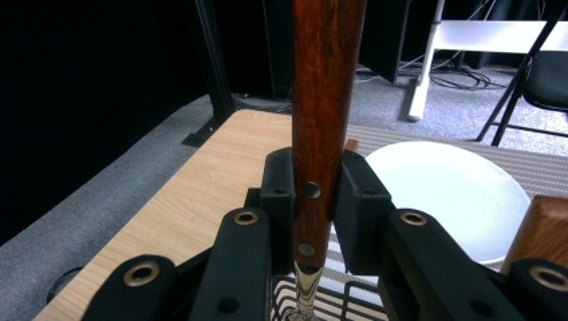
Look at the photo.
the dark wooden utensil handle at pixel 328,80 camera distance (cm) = 6.3
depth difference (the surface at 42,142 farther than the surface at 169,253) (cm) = 59.5
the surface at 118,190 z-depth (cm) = 134.6
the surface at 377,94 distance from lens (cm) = 179.7
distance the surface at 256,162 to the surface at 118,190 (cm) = 114.7
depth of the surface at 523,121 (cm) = 141.9
